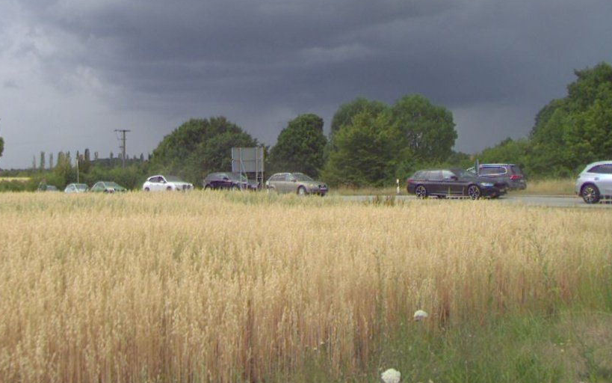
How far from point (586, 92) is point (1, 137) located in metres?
46.6

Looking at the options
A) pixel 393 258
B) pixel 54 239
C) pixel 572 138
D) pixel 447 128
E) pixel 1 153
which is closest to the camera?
pixel 54 239

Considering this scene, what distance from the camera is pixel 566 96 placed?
70.8 meters

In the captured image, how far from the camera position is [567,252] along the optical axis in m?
9.21

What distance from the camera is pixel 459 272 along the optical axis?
7.27 m

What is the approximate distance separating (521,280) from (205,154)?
65.7 m

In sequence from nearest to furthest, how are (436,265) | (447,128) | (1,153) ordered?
(436,265)
(1,153)
(447,128)

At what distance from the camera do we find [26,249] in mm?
5885

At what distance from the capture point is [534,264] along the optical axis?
854cm

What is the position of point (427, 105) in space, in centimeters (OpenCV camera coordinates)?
(1010, -708, 6589)

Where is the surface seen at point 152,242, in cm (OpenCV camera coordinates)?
(-142, 46, 678)

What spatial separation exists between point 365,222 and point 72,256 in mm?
4595

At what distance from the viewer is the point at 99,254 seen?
592 centimetres

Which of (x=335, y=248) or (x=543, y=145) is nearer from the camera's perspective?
(x=335, y=248)

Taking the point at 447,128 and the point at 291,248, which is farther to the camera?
the point at 447,128

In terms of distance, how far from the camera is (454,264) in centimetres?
780

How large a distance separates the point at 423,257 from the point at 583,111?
57.4m

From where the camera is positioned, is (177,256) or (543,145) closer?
(177,256)

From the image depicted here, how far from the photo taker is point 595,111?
6034cm

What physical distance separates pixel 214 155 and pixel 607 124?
33.6 meters

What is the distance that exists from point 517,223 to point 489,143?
52702mm

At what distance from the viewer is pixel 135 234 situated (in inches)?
266

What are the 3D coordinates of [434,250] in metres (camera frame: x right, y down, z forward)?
(1.20, 0.54, 7.54)
